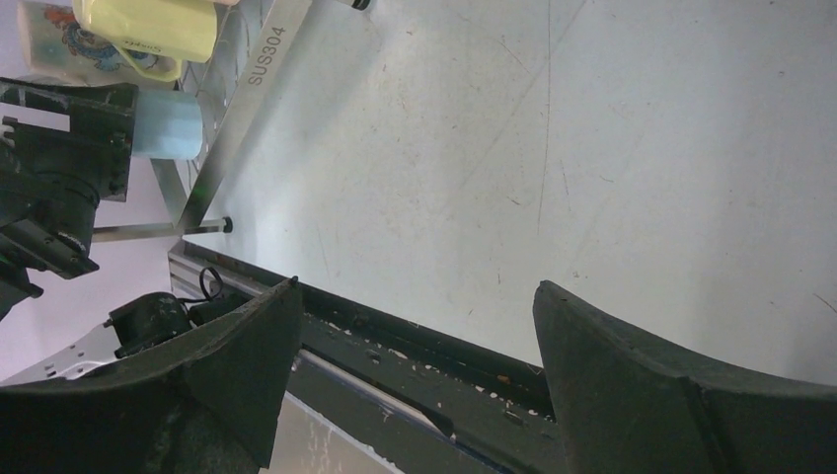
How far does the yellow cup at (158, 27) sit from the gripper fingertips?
441 millimeters.
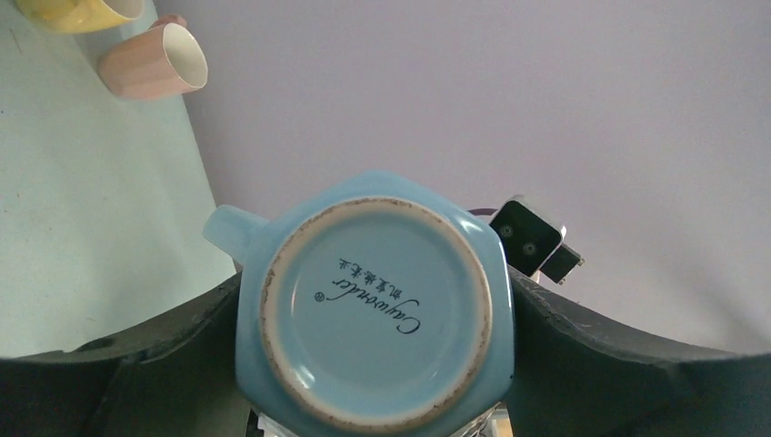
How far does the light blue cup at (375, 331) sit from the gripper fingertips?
68 millimeters.
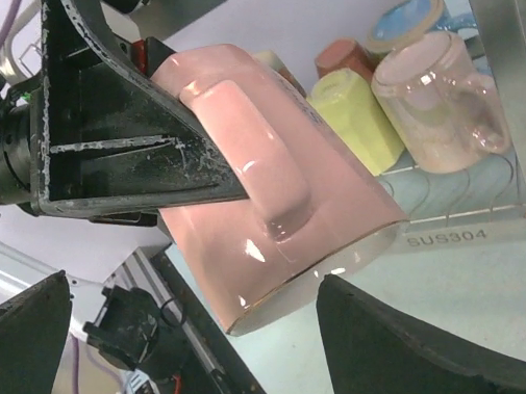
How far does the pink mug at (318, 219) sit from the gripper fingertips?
46 millimeters.
